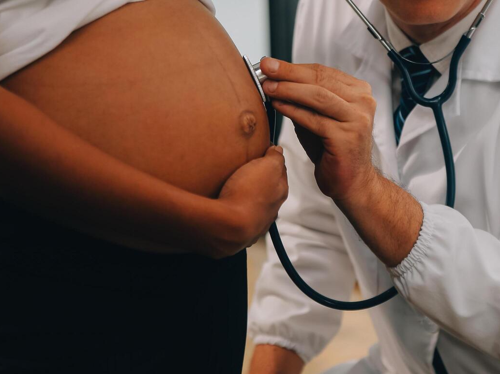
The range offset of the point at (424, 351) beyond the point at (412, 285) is 150 millimeters.
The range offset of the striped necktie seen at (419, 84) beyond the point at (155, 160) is 313 millimeters.
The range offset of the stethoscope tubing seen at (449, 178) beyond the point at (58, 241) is 240 millimeters.
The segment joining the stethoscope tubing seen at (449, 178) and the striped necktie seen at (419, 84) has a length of 130 millimeters.
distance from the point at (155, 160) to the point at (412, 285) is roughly 285 millimeters
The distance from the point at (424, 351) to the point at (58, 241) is 462 millimeters.
